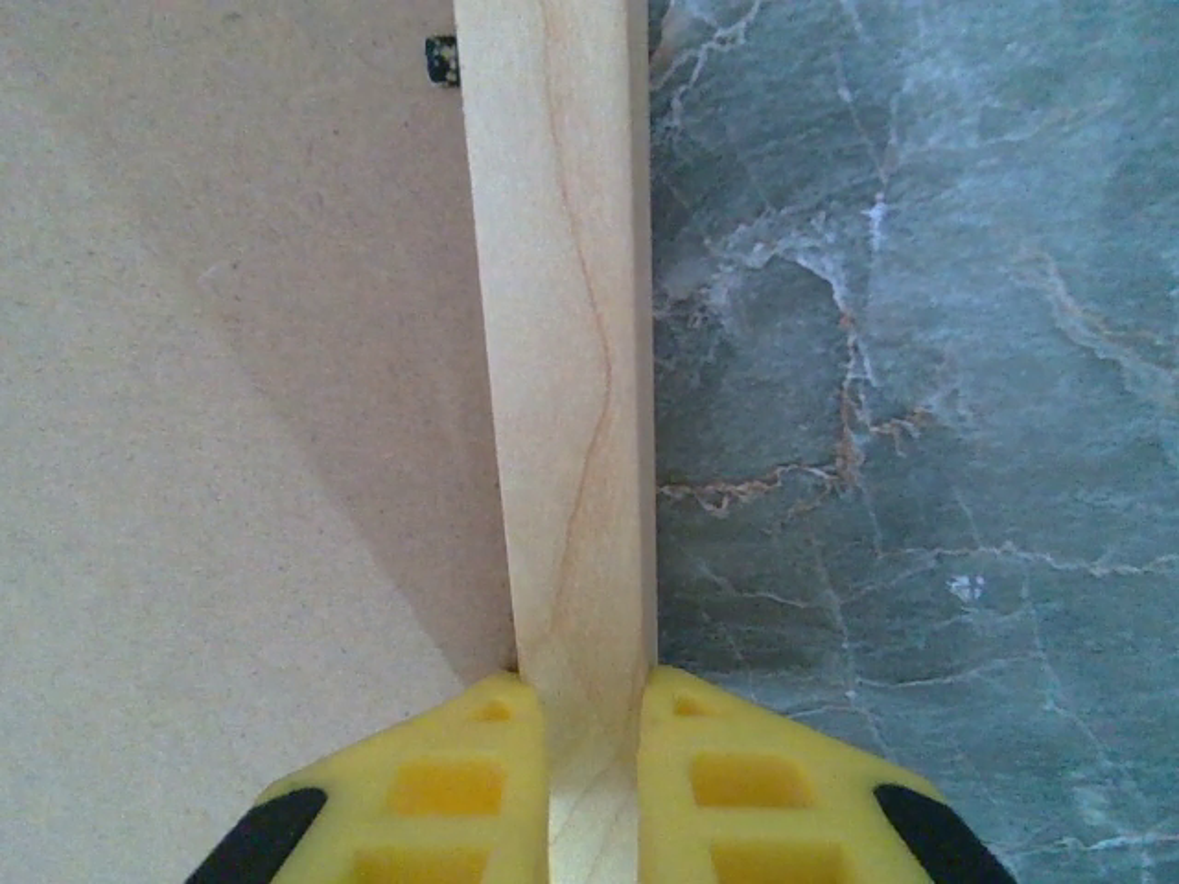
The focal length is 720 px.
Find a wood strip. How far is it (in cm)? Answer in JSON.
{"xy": [555, 69], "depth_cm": 6.8}
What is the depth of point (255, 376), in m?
0.096
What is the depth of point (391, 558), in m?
0.103
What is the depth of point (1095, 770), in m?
0.093
